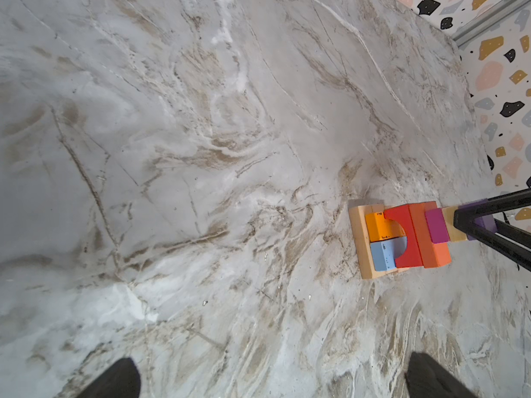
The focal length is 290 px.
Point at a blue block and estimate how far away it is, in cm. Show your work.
Position in the image: (390, 248)
Opposite edges: (372, 257), (403, 251)
Size in the image = √((403 - 372)² + (257 - 251)²) = 32 px
Actual size ≈ 3.3 cm
Distance = focal length · actual size / size in the image = 290 · 3.3 / 32 = 29.9 cm
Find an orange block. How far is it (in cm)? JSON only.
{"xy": [436, 256], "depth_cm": 27.9}
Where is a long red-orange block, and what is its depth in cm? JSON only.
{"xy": [398, 214], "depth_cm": 30.6}
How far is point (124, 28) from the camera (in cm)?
22.5
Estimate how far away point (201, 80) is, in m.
0.256
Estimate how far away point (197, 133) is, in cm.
24.3
